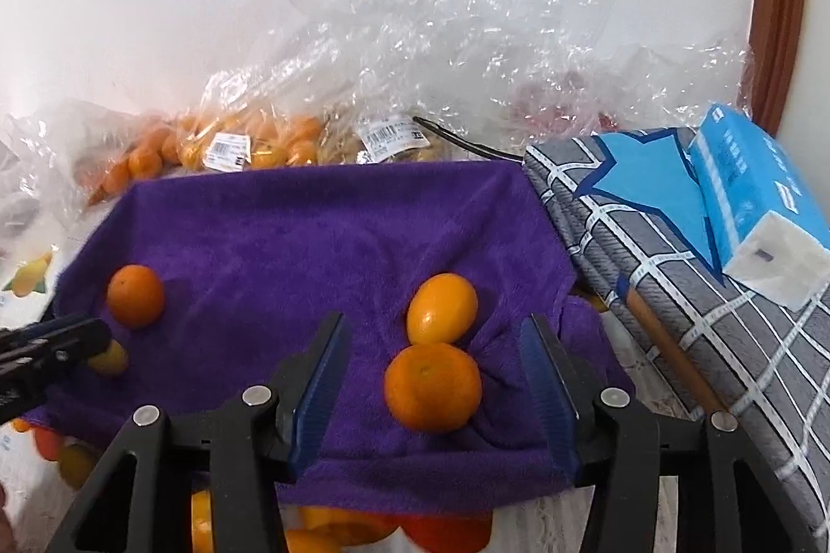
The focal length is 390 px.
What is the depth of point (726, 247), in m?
0.192
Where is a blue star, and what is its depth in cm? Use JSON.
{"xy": [647, 173], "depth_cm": 25.2}
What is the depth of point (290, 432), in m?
0.065
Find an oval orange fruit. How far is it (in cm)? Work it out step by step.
Location: (444, 307)
Opposite edges: (408, 308), (477, 308)
Apparent size = 477 - 408 = 69 px
Real size ≈ 3.4 cm
Distance = focal length · real size / apparent size = 390 · 3.4 / 69 = 19.2 cm
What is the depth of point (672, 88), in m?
0.356
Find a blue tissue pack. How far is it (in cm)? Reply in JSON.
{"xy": [760, 190], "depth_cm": 17.0}
